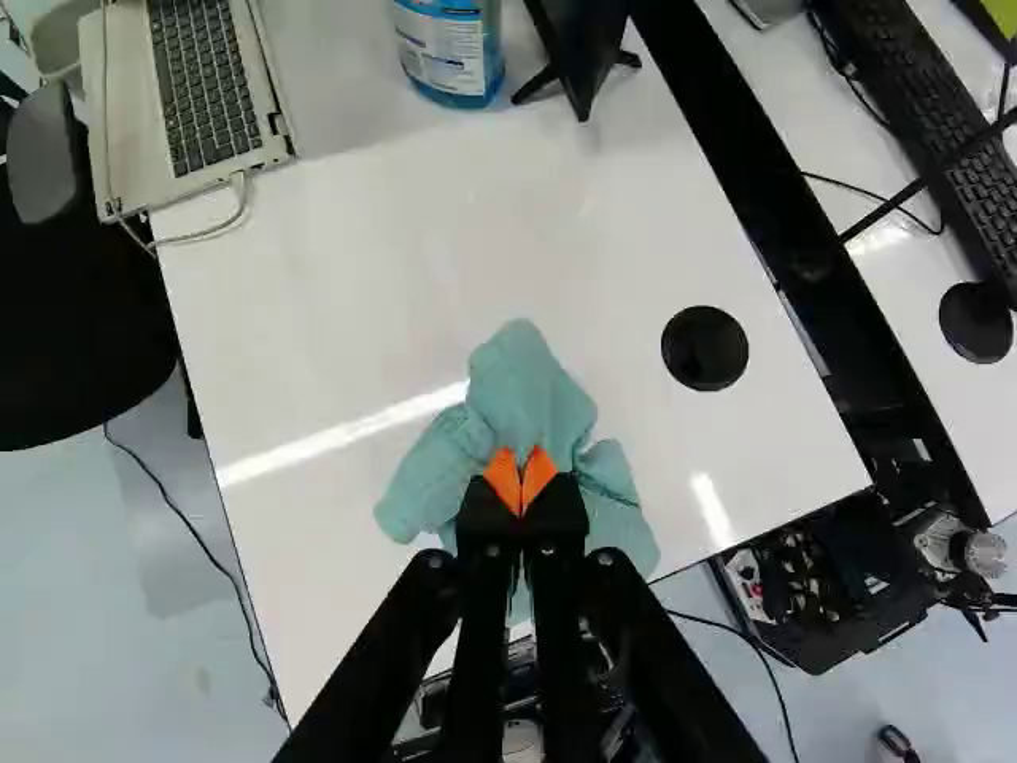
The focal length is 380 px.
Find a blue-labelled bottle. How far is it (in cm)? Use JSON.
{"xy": [448, 53], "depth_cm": 36.5}
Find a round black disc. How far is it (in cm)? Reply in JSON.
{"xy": [703, 348], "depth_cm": 38.8}
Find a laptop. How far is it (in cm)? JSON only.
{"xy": [204, 96], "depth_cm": 41.4}
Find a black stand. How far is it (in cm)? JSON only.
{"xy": [583, 48], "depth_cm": 32.9}
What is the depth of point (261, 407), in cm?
37.7
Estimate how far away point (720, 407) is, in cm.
38.2
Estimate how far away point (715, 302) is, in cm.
39.8
